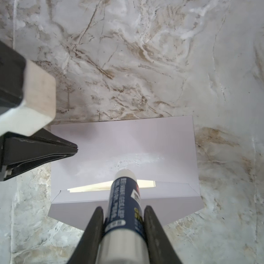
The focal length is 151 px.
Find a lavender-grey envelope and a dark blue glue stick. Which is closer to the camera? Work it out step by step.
Lavender-grey envelope: at (121, 142), depth ≈ 23.2 cm
Dark blue glue stick: at (125, 192), depth ≈ 10.9 cm
Comparison: 10.9 < 23.2
Closer to the camera: dark blue glue stick
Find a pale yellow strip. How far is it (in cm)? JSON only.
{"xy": [89, 188], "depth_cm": 22.8}
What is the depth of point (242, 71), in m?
0.23
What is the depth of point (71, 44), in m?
0.25
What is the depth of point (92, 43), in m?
0.25
